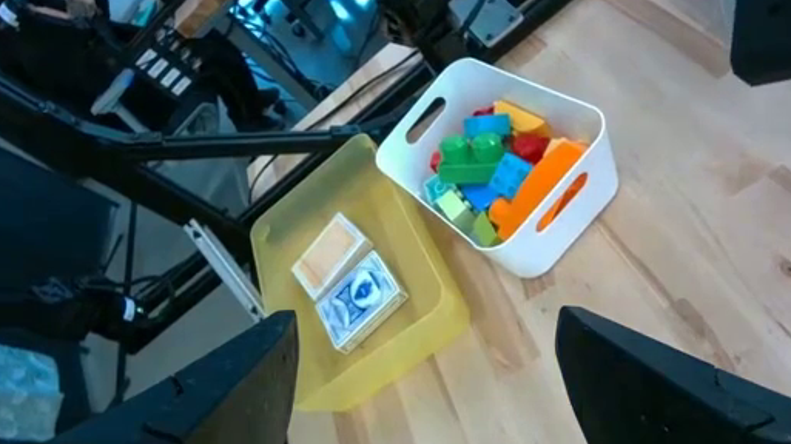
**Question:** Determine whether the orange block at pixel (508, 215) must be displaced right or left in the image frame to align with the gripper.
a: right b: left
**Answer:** b: left

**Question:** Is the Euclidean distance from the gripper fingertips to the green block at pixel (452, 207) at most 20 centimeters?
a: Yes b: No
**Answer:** b: No

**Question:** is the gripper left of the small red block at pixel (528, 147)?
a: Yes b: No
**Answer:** a: Yes

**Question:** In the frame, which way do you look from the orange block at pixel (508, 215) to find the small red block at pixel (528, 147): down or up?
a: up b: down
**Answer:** a: up

